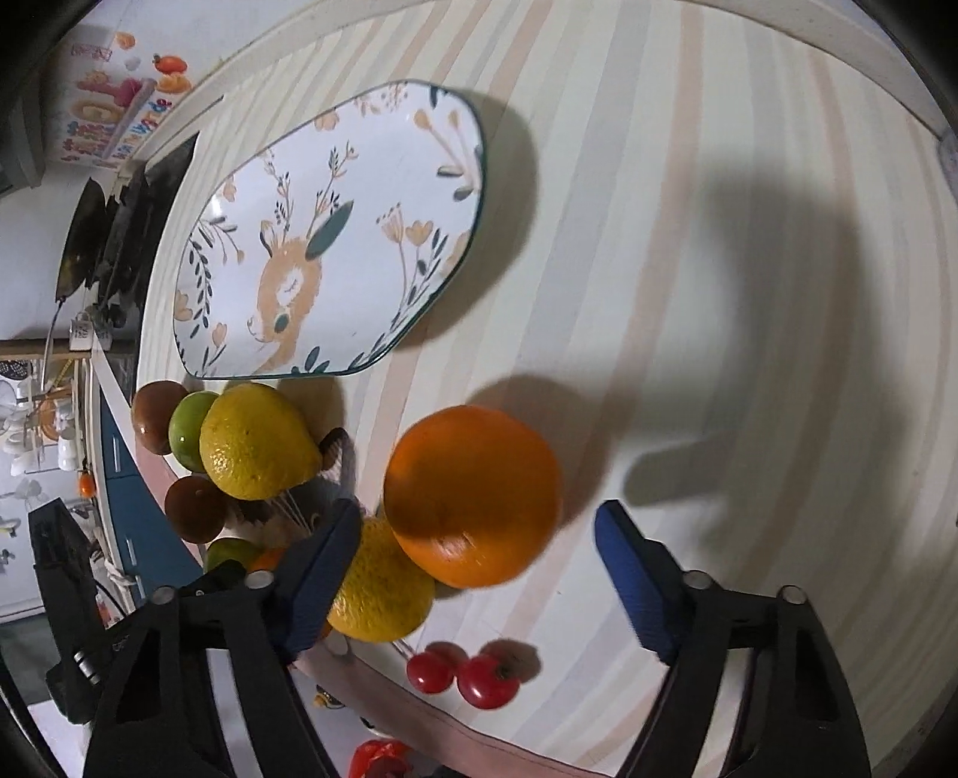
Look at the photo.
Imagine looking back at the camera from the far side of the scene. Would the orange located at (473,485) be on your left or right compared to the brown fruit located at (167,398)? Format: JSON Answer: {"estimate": "left"}
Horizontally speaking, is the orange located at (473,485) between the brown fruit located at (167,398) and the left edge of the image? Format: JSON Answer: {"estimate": "no"}
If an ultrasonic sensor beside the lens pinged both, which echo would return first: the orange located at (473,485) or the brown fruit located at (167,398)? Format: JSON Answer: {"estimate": "the orange"}
